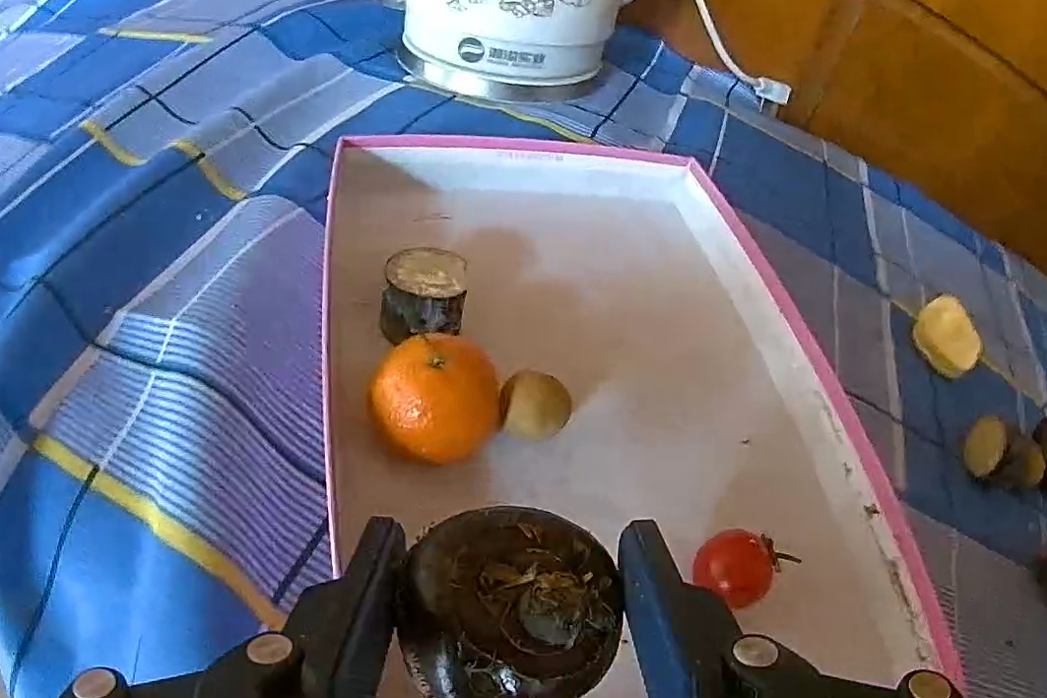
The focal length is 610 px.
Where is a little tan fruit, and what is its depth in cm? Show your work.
Pixel: (535, 404)
Opposite edges: (502, 398), (571, 413)
Apparent size = √((571 - 502)² + (413 - 398)²) = 71 px
Actual size ≈ 2.4 cm
Depth = focal length × actual size / apparent size = 610 × 2.4 / 71 = 20.6 cm
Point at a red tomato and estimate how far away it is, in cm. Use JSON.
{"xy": [733, 567], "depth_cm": 16.6}
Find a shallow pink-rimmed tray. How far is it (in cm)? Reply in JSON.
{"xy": [829, 397], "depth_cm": 21.6}
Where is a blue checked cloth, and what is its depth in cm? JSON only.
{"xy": [71, 278], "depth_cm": 19.6}
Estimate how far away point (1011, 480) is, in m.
0.231
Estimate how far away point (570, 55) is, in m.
0.360
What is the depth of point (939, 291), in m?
0.354
